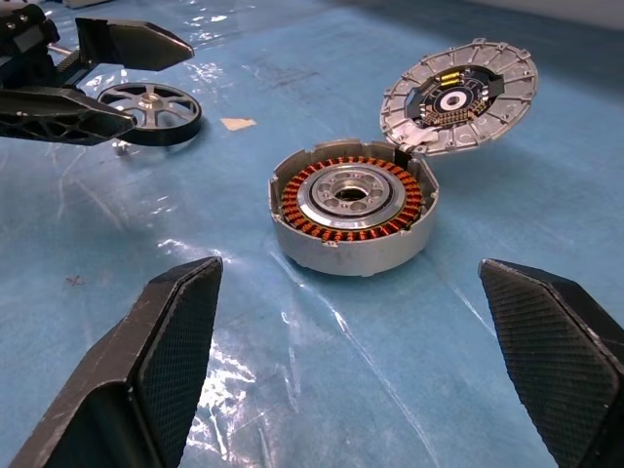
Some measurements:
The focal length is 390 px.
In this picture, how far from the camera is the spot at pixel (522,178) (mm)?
252 millimetres
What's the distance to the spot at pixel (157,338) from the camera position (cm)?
6.7 centimetres
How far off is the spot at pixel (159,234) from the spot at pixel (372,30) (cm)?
40.7 centimetres
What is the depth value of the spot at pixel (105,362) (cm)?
6.2 centimetres
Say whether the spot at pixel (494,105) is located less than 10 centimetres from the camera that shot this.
nope
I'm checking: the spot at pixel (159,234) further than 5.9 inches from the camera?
yep
